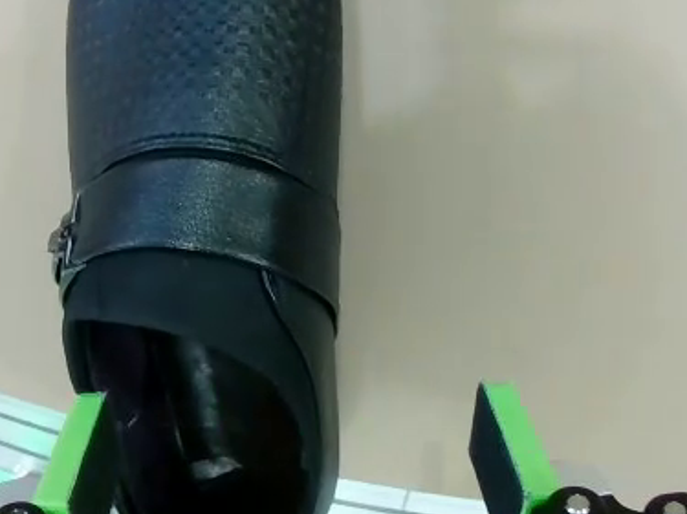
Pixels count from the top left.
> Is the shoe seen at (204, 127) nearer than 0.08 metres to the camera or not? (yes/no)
no
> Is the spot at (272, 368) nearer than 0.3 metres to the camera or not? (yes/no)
yes
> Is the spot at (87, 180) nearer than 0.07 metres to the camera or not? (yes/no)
no
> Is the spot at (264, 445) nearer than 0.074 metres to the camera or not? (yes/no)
no
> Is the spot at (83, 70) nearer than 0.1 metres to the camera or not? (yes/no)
no
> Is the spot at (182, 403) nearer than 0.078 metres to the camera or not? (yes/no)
no
